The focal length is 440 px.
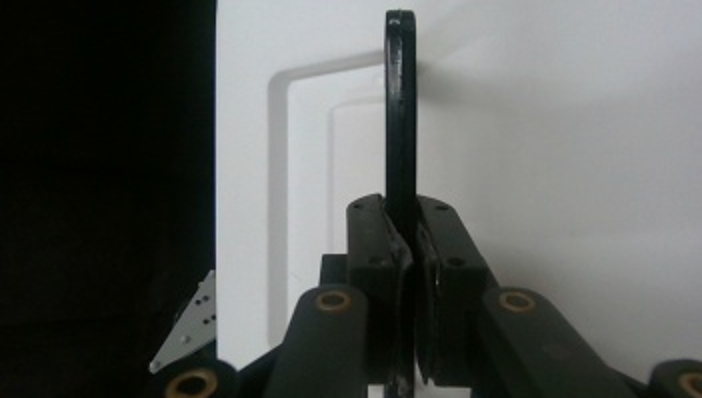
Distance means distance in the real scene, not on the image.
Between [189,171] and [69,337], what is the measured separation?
0.468 m

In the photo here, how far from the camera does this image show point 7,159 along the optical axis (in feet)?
2.976

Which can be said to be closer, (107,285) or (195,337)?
(195,337)

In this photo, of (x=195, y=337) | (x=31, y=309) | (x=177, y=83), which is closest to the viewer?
(x=195, y=337)

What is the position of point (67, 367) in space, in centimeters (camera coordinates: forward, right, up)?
(98.2, -64.1, -38.0)

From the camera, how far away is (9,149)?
908mm

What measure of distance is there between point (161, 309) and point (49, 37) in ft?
2.200

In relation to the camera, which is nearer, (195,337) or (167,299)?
(195,337)

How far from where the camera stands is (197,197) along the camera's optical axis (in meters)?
1.157

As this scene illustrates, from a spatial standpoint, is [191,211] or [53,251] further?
[191,211]

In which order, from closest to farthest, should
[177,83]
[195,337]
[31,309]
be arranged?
[195,337], [31,309], [177,83]

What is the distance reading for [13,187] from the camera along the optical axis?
916 millimetres

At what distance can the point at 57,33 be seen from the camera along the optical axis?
0.943 m

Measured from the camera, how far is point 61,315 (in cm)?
97.2

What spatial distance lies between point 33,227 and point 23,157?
150 millimetres

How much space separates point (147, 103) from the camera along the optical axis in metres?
1.066

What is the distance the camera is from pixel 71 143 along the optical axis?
0.981 m

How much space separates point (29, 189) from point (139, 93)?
0.317 m

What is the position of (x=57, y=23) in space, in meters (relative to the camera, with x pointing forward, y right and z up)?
(0.941, -0.629, 0.377)

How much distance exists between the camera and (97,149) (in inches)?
39.90

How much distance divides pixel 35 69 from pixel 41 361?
24.76 inches

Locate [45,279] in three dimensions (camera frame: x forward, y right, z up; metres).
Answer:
(0.952, -0.667, -0.175)

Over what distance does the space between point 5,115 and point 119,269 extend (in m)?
0.401
